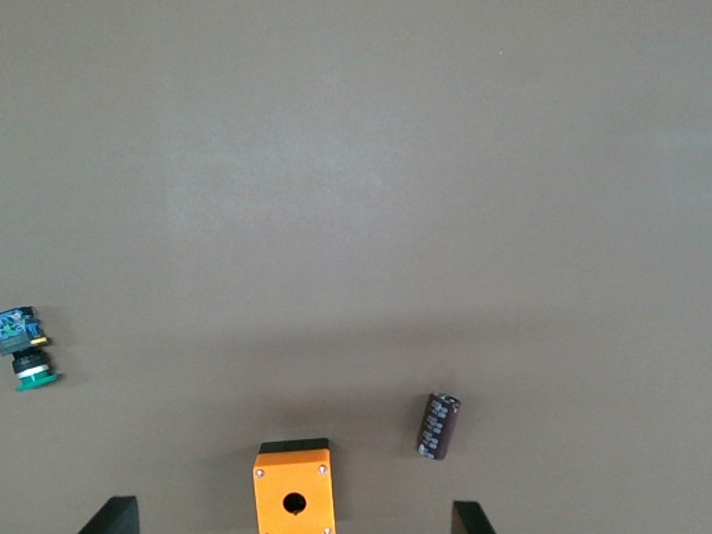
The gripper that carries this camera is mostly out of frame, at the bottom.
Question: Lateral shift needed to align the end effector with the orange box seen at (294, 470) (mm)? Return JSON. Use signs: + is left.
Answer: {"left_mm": 25}

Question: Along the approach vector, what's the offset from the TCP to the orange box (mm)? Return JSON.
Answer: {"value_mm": 322}

